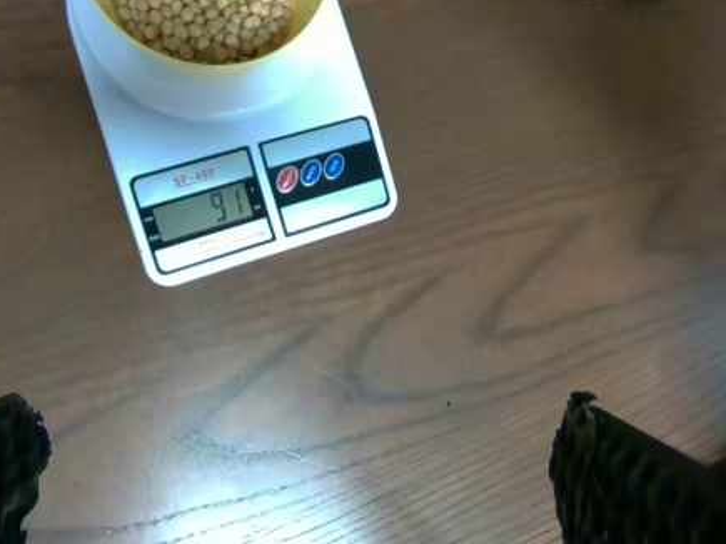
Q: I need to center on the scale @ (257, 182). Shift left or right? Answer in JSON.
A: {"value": "left"}
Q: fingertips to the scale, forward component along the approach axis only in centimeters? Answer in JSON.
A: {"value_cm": 22}
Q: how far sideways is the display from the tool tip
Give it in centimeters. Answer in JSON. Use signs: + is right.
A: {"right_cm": -5}
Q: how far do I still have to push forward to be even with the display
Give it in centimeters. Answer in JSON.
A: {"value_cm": 21}
